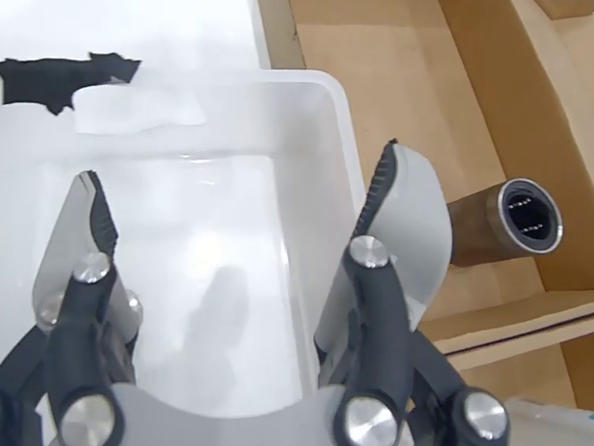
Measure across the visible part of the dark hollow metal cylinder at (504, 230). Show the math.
Physical size ≈ 5.0 cm
Edges: (498, 184), (509, 258)
Size in pixels = √((509 - 498)² + (258 - 184)²) = 75 px
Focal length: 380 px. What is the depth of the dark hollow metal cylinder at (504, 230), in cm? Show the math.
Depth = focal length · physical size / size in pixels = 380 · 5.0 / 75 = 25.3 cm
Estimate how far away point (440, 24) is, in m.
0.384
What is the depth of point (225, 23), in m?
0.337
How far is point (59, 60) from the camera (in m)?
0.184
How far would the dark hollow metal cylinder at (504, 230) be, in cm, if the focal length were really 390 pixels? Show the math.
Depth = focal length · physical size / size in pixels = 390 · 5.0 / 75 = 26.0 cm
